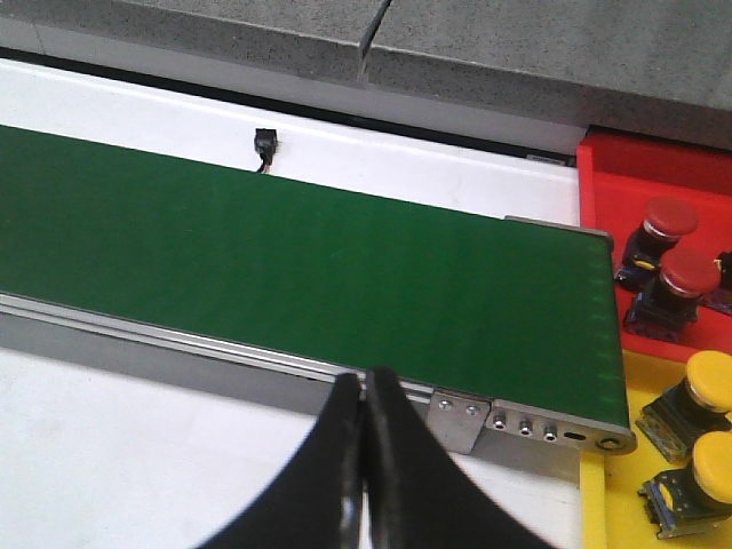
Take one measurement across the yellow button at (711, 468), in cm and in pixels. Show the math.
Real size ≈ 3.2 cm
Opposite edges: (711, 432), (711, 496)
Size in pixels = 496 - 432 = 64 px
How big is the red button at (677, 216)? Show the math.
Real size ≈ 3.6 cm
Opposite edges: (646, 213), (697, 219)
Size in pixels = √((697 - 646)² + (219 - 213)²) = 51 px
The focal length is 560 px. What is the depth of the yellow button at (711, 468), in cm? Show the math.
Distance from the camera = focal length × real size / size in pixels = 560 × 3.2 / 64 = 28.0 cm
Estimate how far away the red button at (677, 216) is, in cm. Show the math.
Distance from the camera = focal length × real size / size in pixels = 560 × 3.6 / 51 = 39.5 cm
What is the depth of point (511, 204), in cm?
52.9
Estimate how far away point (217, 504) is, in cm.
34.0
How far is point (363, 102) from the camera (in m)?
0.577
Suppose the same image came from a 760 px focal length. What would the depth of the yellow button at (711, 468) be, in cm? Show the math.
Distance from the camera = focal length × real size / size in pixels = 760 × 3.2 / 64 = 38.0 cm
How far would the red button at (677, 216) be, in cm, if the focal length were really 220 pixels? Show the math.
Distance from the camera = focal length × real size / size in pixels = 220 × 3.6 / 51 = 15.5 cm
